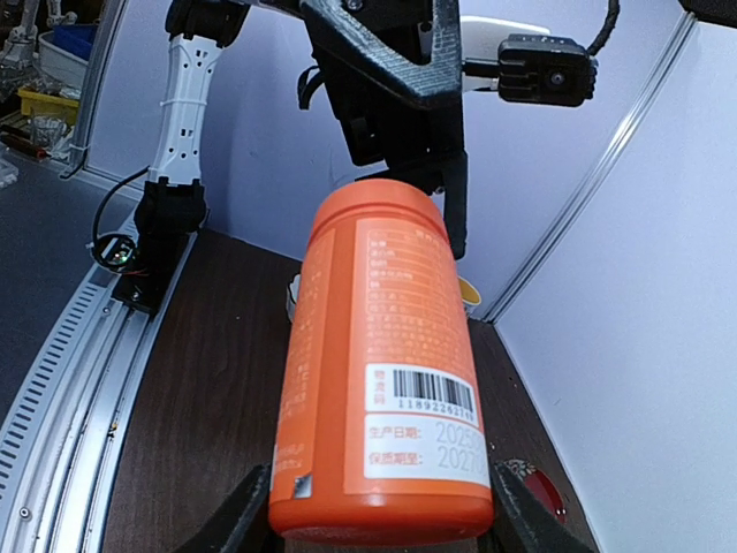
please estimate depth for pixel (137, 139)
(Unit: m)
0.603 meters
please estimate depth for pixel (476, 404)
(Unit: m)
0.085 meters
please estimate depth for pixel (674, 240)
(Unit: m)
0.585 meters
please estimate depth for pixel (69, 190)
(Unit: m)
0.535 meters
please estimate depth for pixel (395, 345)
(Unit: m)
0.082 meters
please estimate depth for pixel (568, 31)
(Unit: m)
0.595 meters
